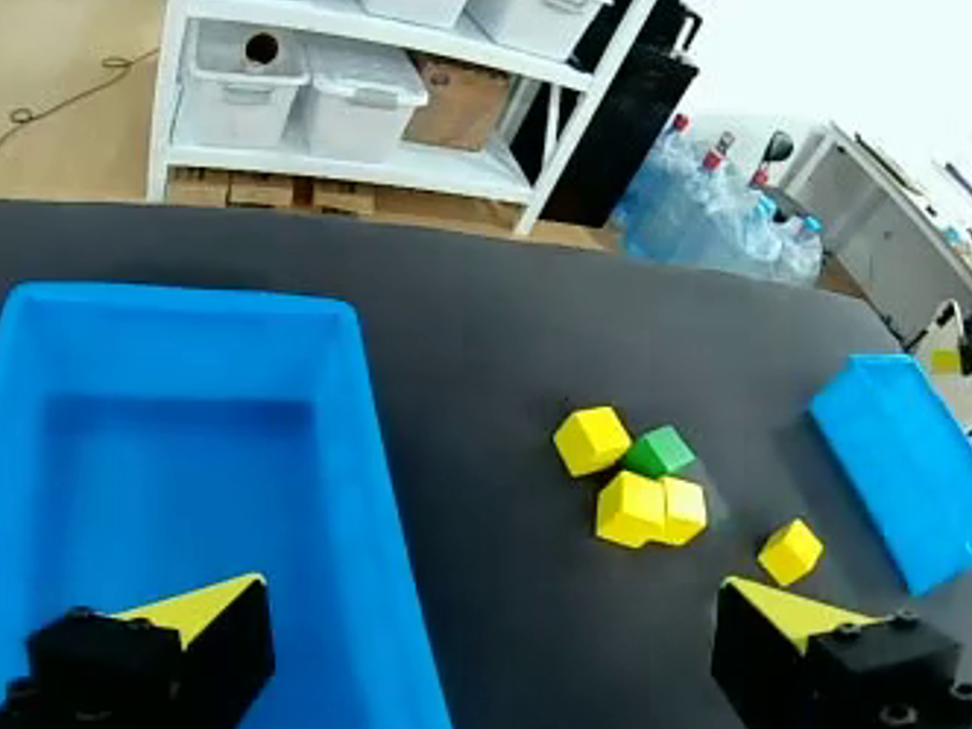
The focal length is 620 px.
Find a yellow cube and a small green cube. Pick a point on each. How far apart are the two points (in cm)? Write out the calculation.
Yellow cube: pixel (589, 437), depth: about 36.4 cm
Small green cube: pixel (660, 452), depth: about 37.8 cm
Offset across the image: about 4.9 cm
Depth offset = 37.8 - 36.4 = 1.4 cm
Straight-line distance = sqrt(offset across the image^2 + depth offset^2) = sqrt(4.9^2 + 1.4^2) = 5.1 cm
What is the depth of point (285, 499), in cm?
28.5
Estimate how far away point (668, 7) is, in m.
1.544
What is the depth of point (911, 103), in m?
2.517
